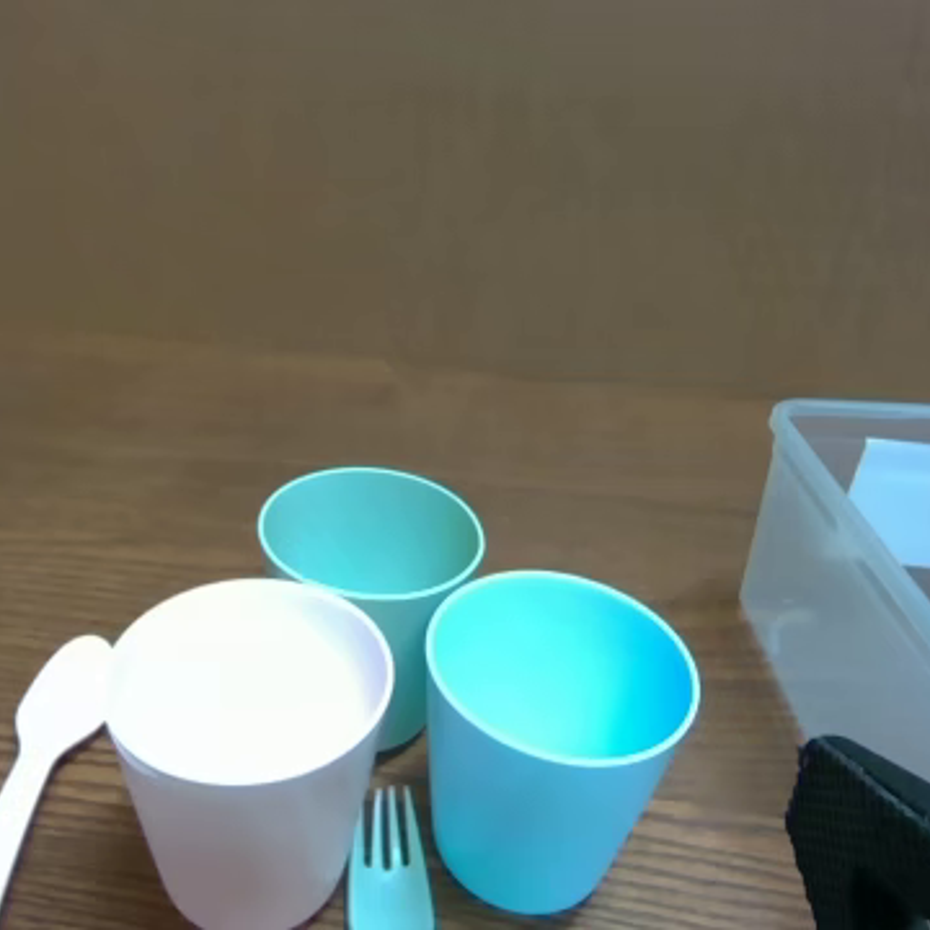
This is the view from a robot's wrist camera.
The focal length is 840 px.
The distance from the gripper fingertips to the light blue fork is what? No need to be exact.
Looks like 186 mm.
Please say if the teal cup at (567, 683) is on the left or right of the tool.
Easy: right.
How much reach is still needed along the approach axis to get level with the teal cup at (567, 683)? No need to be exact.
Roughly 148 mm ahead of the tips.
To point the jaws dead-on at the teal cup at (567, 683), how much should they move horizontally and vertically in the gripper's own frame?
Shift 60 mm right and 114 mm down.
